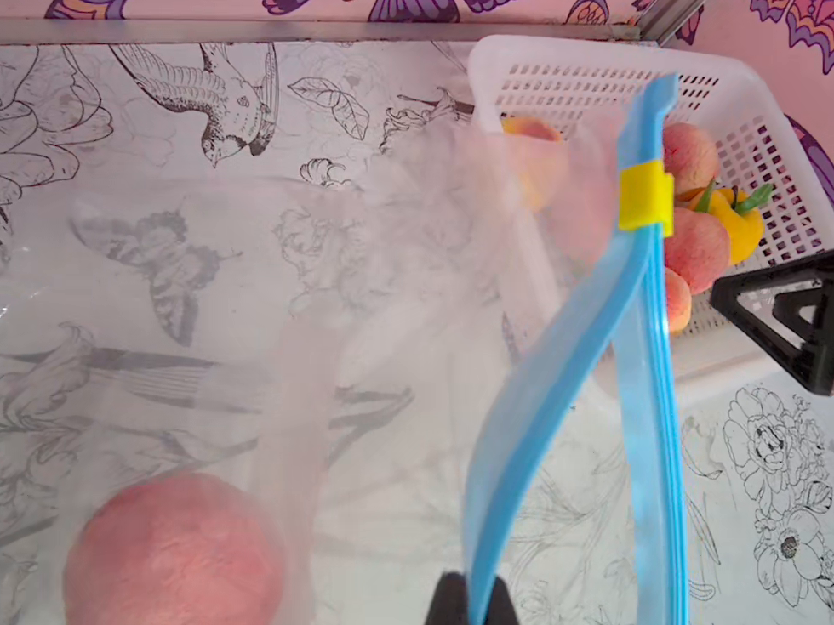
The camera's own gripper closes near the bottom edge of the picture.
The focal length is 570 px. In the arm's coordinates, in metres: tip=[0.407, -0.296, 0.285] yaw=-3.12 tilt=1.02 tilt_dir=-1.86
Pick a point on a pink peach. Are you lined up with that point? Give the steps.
Pink peach: at (174, 593)
Where the gripper would land if it went straight down: (250, 602)
Error right in the image ≈ -0.041 m
Error up in the image ≈ 0.004 m
Image right, in the arm's axes = (cos(yaw), sin(yaw)) = (cos(-3.12), sin(-3.12)) = (-1.000, -0.022)
Image up, in the arm's axes = (-sin(yaw), cos(yaw)) = (0.022, -1.000)
Move = error right × image right + error up × image up = -0.041 × (-1.000, -0.022) + 0.004 × (0.022, -1.000) = (0.041, -0.003) m
Target = tip + move = (0.407, -0.296) + (0.041, -0.003) = (0.448, -0.299) m
Length of the move = √(0.041² + (-0.003)²) = 0.041 m
Lined up (within 0.02 m)? 0.041 ≥ 0.02, so no
